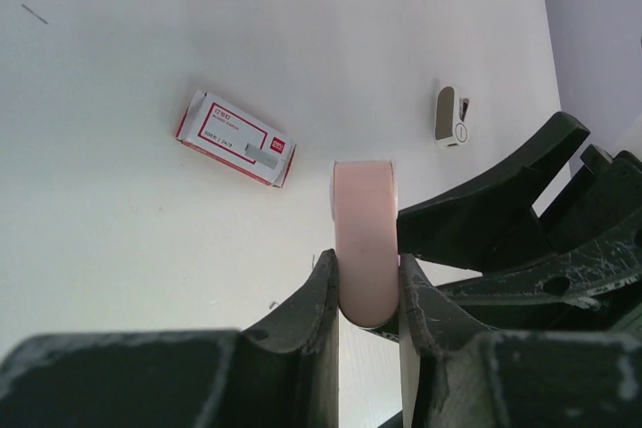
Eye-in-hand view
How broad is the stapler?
22 mm
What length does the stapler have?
60 mm
